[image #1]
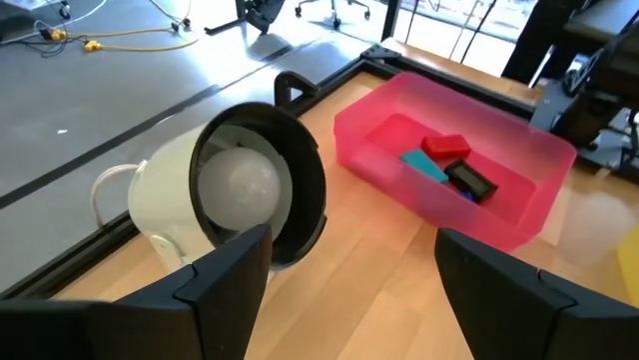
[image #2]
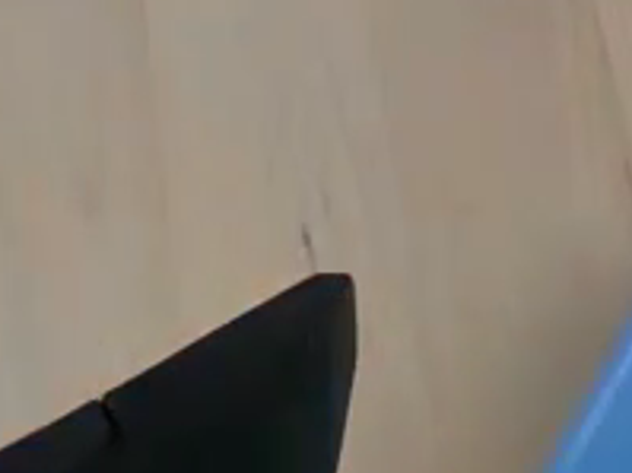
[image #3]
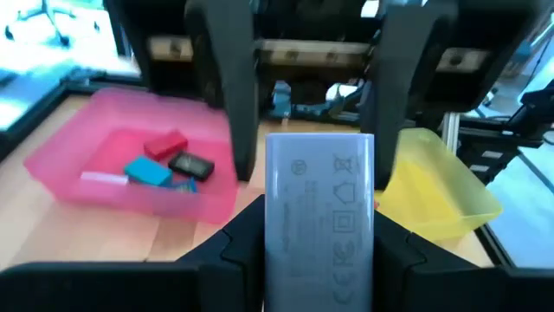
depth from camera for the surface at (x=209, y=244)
Roughly 66 millimetres.
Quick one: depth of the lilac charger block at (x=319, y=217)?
70 millimetres, roughly.
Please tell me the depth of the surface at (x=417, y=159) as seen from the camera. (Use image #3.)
Its depth is about 537 millimetres.
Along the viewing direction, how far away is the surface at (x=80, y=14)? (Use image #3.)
I'd estimate 2637 millimetres.
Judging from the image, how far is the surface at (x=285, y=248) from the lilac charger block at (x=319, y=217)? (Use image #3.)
Best guess: 11 millimetres.
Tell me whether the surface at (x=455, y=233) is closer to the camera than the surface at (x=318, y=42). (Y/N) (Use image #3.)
N
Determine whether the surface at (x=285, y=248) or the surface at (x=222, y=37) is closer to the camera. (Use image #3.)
The surface at (x=285, y=248) is in front.
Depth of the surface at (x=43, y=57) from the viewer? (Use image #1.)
Roughly 2164 millimetres from the viewpoint.
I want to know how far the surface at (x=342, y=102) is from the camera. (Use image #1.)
Around 543 millimetres.
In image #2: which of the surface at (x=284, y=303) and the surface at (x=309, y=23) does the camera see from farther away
The surface at (x=309, y=23) is farther.
